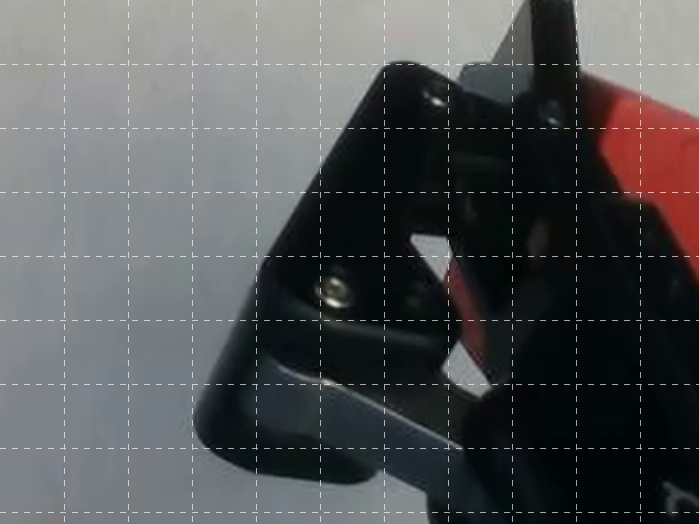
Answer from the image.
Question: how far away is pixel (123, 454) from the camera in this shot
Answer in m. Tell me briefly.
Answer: The camera is 0.428 metres from pixel (123, 454).

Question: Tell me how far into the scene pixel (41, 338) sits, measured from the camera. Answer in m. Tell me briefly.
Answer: About 0.417 metres from the camera.

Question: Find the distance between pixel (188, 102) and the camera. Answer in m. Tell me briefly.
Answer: Somewhere near 0.411 metres.

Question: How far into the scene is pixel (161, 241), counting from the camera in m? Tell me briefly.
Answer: The camera is 0.418 metres from pixel (161, 241).

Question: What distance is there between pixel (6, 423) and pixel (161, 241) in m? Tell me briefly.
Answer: About 0.068 metres apart.

